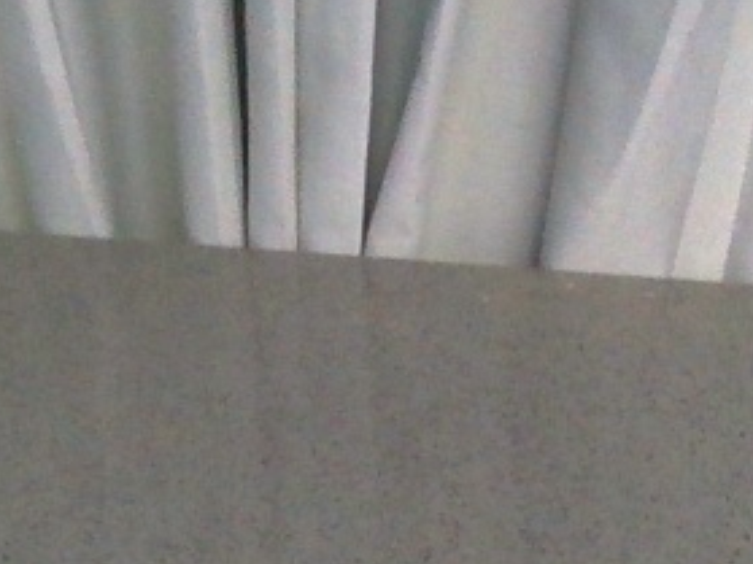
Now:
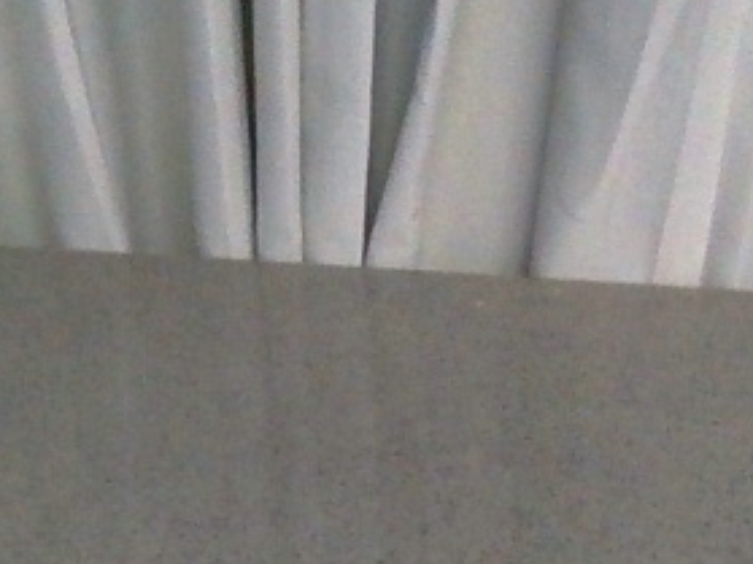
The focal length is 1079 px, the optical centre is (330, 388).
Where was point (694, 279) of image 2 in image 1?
[717, 273]
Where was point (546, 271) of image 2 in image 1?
[558, 263]
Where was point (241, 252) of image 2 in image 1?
[232, 239]
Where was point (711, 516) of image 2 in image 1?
[741, 542]
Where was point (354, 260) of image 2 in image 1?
[353, 249]
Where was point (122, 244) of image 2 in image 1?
[105, 229]
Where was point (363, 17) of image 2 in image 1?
out of view
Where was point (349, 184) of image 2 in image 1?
[347, 169]
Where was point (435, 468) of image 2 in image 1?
[440, 484]
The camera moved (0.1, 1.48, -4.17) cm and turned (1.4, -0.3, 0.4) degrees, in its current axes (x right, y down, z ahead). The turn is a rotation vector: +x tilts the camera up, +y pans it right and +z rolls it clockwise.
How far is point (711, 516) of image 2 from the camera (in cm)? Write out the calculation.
Same point in image 1: (741, 542)
Lens distortion: small
With the camera's turn undone = (741, 542) rotated by (-1.4, 0.3, -0.4) degrees = (750, 566)
Shift in y = 566 - 516 = 50 px
Pixels from centre = 566 - 388 = 178 px
Depth = (focal length * move down - pixels from centre * move ahead) / shift = (1079 * 1.48 - 178 * (-4.17)) / 50 = (1596.92 - (-742.26)) / 50 = 2339.18 / 50 = 46.8 cm
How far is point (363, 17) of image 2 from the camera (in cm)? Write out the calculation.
Same point in image 1: out of view, so can't triangulate
Depth ≈ 58.1 cm
